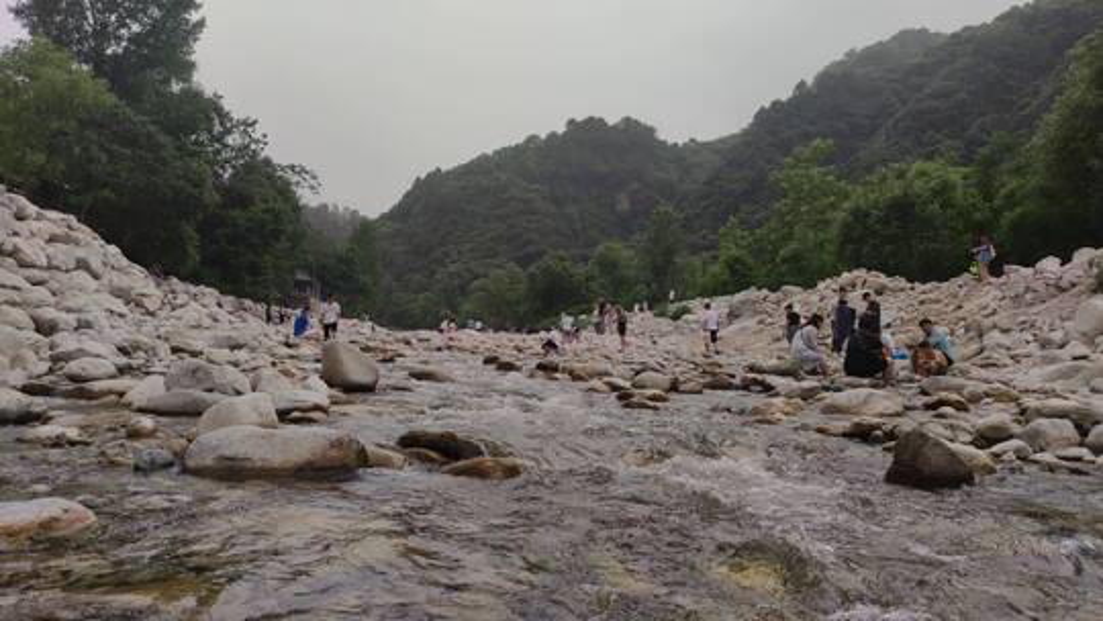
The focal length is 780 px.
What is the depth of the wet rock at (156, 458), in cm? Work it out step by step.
Endpoints: (132, 460), (176, 459)
Physical size ≈ 32.7 cm
Apparent size = √((176 − 132)² + (460 − 459)²) = 44 px
Depth = focal length × physical size / apparent size = 780 × 32.7 / 44 = 579.7 cm
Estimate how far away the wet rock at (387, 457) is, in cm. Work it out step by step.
Endpoints: (366, 455), (408, 459)
Physical size ≈ 34.8 cm
Apparent size = √((408 − 366)² + (459 − 455)²) = 42 px
Depth = focal length × physical size / apparent size = 780 × 34.8 / 42 = 646.3 cm
